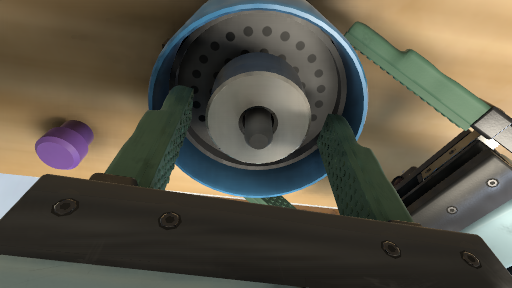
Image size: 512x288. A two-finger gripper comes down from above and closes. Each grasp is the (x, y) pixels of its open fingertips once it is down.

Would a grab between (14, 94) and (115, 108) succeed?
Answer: No

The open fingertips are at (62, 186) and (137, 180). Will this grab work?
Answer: No

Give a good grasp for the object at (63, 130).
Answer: [[43, 114], [103, 155]]

